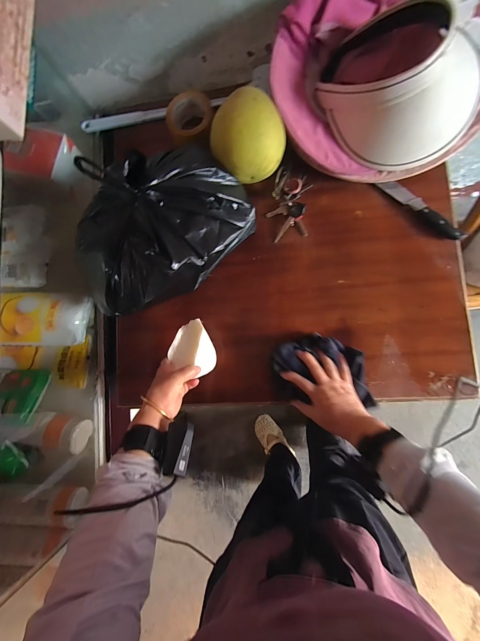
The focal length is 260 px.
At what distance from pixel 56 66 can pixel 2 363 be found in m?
0.65

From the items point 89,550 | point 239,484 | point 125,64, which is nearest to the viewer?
point 89,550

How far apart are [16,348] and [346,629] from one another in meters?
0.69

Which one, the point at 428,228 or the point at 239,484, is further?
the point at 239,484

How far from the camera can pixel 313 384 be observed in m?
0.46

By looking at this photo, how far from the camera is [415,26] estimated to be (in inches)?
18.30

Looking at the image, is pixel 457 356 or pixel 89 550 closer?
pixel 89 550

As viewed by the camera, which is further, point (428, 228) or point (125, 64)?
point (125, 64)

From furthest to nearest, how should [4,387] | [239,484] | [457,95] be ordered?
[239,484] → [4,387] → [457,95]

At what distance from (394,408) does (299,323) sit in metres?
0.84

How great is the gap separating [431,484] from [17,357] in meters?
0.76

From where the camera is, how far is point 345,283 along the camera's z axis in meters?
0.51

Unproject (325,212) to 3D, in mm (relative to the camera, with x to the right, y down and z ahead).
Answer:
(173, -218, 526)

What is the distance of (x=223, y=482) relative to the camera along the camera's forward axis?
45.65 inches

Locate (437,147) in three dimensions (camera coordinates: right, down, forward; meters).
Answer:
(0.352, -0.308, 0.466)

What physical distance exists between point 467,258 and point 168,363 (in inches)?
33.91

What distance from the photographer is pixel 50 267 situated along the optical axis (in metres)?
0.62

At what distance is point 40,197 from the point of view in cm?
59.3

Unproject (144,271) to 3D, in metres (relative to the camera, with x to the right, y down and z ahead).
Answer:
(-0.161, -0.082, 0.437)

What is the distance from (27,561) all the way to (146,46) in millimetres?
1062

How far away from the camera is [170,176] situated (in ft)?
1.43

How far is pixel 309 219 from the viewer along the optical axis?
1.724 ft

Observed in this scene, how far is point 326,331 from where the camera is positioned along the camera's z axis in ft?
1.67
